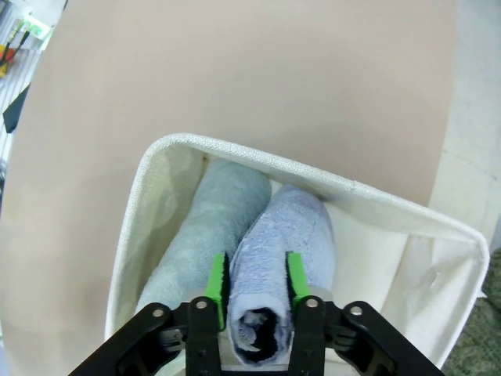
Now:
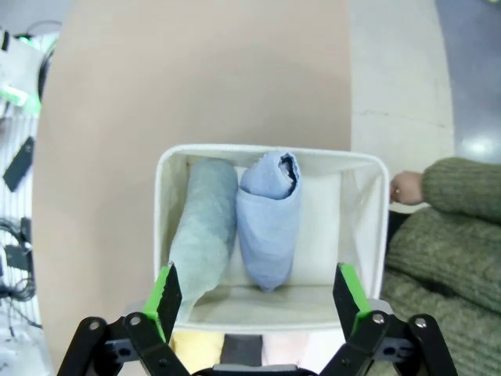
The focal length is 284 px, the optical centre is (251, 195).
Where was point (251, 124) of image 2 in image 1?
[309, 127]
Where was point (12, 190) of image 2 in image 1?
[8, 131]
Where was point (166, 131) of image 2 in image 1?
[188, 105]
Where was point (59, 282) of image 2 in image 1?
[21, 257]
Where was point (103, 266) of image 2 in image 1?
[70, 257]
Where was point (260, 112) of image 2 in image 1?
[326, 113]
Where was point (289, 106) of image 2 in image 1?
[367, 115]
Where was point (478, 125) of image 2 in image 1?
out of view
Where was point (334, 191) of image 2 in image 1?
[394, 250]
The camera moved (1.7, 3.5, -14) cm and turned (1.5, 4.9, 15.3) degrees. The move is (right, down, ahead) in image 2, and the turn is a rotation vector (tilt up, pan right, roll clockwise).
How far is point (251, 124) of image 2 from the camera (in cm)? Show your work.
Match in image 1: (309, 127)
Lens distortion: small
With the camera's turn undone = (309, 127) rotated by (-1.5, -4.9, -15.3) degrees = (266, 126)
Disparity in x = 266 - 251 = 15 px
Pixels from centre = 266 - 251 = 15 px
Depth = (focal length * move right - pixels from centre * move ahead) / disparity = (284 * 1.7 - 15 * (-14)) / 15 = (482.8 - (-210)) / 15 = 692.8 / 15 = 46.2 cm
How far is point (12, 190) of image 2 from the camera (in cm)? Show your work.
Match in image 1: (8, 131)
Lens distortion: too large to triangulate
Estimated depth ≈ 55.9 cm
